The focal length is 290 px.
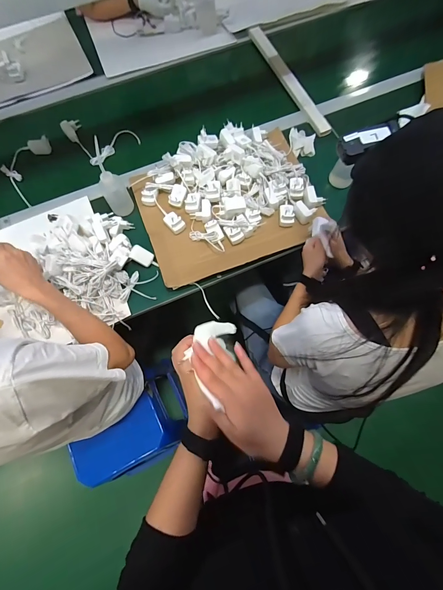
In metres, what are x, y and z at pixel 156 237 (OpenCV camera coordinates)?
(-0.184, -0.162, 0.817)

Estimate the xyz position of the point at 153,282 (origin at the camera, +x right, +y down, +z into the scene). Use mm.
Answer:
(-182, -32, 782)

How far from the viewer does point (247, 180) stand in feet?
2.771

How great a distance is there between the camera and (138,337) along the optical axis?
1266 millimetres

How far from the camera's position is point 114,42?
3.634ft

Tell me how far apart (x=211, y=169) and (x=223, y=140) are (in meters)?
0.103

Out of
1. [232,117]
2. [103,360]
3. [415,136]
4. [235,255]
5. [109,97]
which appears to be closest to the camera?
[415,136]

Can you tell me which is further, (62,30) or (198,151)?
(62,30)

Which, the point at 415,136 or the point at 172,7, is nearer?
the point at 415,136

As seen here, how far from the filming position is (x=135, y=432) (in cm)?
90.6

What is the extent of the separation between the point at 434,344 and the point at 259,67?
46.06 inches

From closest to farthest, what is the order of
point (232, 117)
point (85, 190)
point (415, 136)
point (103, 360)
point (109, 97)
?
point (415, 136) < point (103, 360) < point (85, 190) < point (232, 117) < point (109, 97)

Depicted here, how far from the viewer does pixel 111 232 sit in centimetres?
80.4

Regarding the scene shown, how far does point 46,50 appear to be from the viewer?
109.0cm

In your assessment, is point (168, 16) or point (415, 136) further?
point (168, 16)

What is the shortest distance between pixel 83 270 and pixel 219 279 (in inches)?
13.72

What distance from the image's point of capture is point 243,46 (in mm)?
1116

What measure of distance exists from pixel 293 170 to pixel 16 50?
1127mm

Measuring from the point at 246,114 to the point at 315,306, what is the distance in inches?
33.55

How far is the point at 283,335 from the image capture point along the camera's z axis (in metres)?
0.548

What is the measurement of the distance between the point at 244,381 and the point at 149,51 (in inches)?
49.83

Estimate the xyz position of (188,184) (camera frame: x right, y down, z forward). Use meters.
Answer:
(-0.099, -0.328, 0.861)

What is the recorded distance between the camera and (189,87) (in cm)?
124.2
